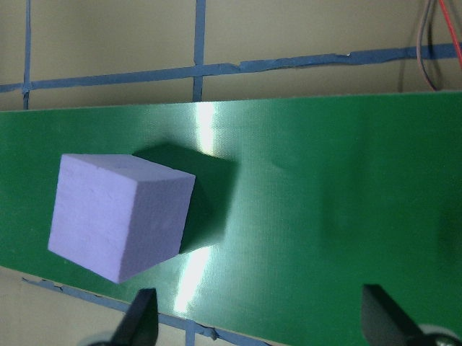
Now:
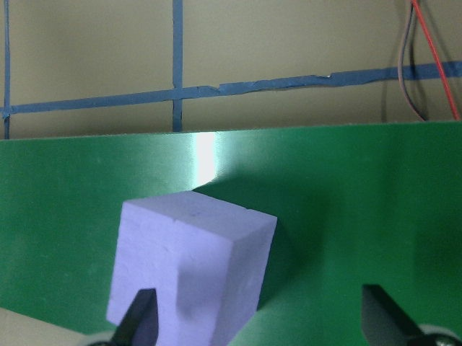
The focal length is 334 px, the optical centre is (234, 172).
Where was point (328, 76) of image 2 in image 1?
[348, 54]
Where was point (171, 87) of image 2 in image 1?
[192, 64]
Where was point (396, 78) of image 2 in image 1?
[414, 57]
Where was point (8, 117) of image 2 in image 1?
[27, 93]
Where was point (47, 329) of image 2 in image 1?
[60, 300]
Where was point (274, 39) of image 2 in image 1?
[296, 18]
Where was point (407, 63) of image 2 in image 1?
[425, 43]
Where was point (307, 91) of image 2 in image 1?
[327, 69]
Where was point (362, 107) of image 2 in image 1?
[379, 84]
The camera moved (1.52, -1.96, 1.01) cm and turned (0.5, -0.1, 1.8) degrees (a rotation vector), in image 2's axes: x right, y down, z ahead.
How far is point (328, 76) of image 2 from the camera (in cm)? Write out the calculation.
Same point in image 1: (348, 54)
Lens distortion: small
With the camera's turn undone = (348, 54) rotated by (-0.5, 0.1, -1.8) degrees = (345, 54)
Parallax in y = 54 - 76 = -22 px
Pixels from centre = 54 - 172 = -118 px
Depth = (focal length * move down - pixels from centre * move ahead) / parallax = (334 * (-1.96) - (-118) * 1.01) / (-22) = (-654.64 - (-119.18)) / (-22) = -535.46 / (-22) = 24.3 cm
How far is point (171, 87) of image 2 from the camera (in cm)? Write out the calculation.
Same point in image 1: (192, 64)
Lens distortion: small
With the camera's turn undone = (192, 64) rotated by (-0.5, 0.1, -1.8) degrees = (189, 69)
Parallax in x = 189 - 171 = 18 px
Pixels from centre = 189 - 234 = -45 px
Depth = (focal length * move right - pixels from centre * move ahead) / parallax = (334 * 1.52 - (-45) * 1.01) / 18 = (507.68 - (-45.45)) / 18 = 553.13 / 18 = 30.7 cm
